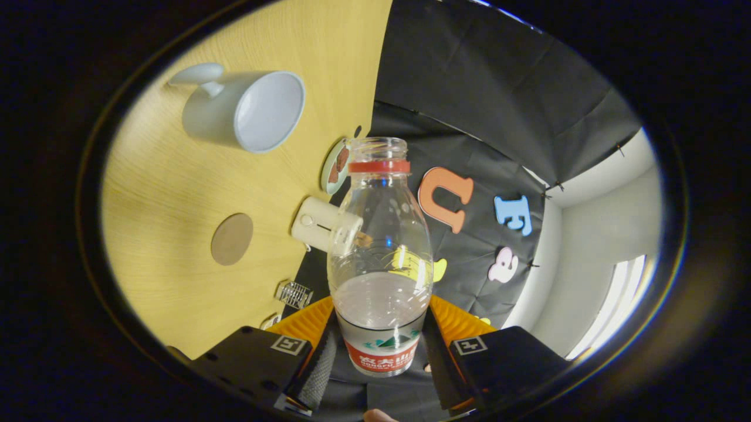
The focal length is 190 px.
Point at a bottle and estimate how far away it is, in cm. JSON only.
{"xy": [379, 261], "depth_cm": 9.1}
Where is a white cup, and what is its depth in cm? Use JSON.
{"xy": [249, 126], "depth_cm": 8.5}
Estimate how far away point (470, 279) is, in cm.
92.1
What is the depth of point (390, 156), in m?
0.094
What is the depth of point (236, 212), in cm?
26.5
